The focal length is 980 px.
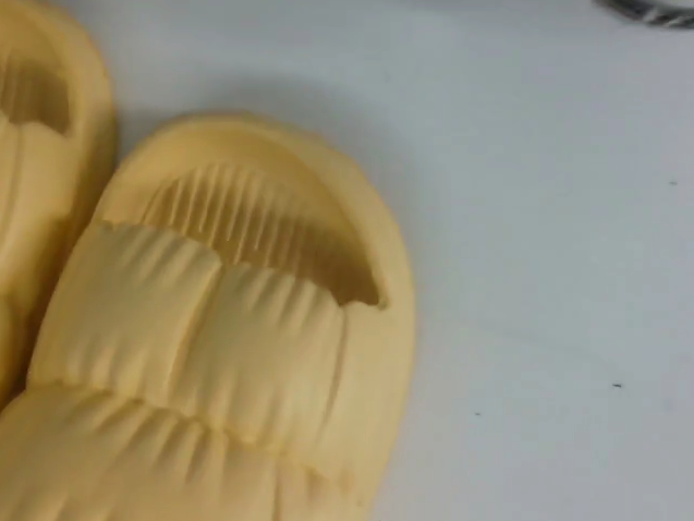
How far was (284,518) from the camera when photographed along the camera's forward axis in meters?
0.249

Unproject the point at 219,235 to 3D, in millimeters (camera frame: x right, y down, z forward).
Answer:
(-39, -7, 301)

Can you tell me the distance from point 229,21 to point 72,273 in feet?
0.351

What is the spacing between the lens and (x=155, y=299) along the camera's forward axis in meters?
0.262

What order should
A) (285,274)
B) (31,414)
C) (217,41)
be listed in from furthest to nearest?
(217,41) → (285,274) → (31,414)

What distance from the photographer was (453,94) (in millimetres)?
320

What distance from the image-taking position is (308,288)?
27.0 centimetres

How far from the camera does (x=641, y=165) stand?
1.016 ft

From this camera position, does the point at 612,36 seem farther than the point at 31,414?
Yes

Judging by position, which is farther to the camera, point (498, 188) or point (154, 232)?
point (498, 188)

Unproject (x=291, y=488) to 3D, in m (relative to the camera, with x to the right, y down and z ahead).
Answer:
(-0.014, 0.059, 0.252)

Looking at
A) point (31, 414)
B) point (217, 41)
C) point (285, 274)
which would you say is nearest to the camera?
point (31, 414)

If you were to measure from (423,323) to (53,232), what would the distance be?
113 millimetres

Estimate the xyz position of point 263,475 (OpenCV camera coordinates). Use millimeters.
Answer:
(-21, 54, 249)

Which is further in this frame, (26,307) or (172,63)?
(172,63)

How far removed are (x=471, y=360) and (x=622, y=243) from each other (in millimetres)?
60

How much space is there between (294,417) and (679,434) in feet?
0.396

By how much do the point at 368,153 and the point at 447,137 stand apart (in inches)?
1.02

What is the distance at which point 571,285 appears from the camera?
305 mm

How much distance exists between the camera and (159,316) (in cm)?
26.0

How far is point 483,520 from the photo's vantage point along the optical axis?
0.294 m

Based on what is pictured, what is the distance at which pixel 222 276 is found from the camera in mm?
270

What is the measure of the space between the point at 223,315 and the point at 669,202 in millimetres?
146
